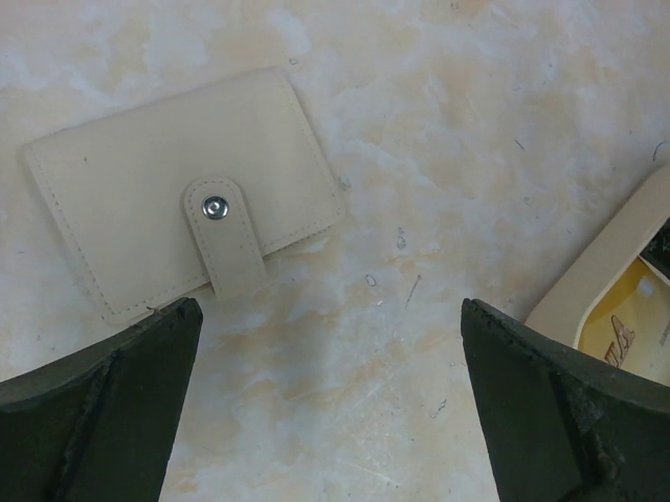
lateral delta fingertips to the card holder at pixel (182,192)
Use mm. Tell me briefly.
Answer:
That's 56 millimetres to the left.
Distance the end effector must still advance to draw level with the card holder, in mm? Tell me briefly.
Answer:
46 millimetres in the pointing direction.
